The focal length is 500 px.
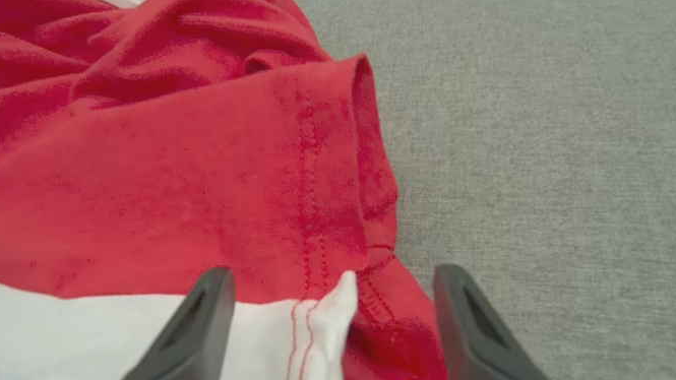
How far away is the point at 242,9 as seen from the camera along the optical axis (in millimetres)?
184

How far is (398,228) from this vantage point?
0.531 feet

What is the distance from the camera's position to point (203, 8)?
18.1cm

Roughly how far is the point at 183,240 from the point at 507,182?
0.346 ft

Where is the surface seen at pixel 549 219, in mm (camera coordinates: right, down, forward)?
(65, 9, 157)

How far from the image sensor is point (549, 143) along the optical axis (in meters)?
0.182

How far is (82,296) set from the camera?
0.128 meters

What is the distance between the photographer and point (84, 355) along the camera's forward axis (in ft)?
0.364

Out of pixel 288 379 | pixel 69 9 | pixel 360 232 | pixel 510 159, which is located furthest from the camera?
pixel 69 9

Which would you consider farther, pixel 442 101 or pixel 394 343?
pixel 442 101

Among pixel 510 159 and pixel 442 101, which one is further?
pixel 442 101

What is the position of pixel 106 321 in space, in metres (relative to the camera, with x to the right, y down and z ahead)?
(-0.057, 0.032, 0.119)

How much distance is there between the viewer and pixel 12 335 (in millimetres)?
114

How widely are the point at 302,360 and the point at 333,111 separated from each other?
67mm

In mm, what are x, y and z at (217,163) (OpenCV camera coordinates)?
(-35, -8, 146)

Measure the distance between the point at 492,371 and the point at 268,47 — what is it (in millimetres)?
132

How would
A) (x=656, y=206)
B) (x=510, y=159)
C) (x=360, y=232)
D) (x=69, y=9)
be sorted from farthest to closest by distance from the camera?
(x=69, y=9), (x=510, y=159), (x=656, y=206), (x=360, y=232)

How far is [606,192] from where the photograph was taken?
0.162 metres

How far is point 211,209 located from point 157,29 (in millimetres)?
75

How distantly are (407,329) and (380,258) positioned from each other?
21 millimetres

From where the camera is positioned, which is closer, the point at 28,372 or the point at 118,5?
the point at 28,372

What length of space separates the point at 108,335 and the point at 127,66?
0.331 ft

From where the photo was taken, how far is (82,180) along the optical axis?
0.156m
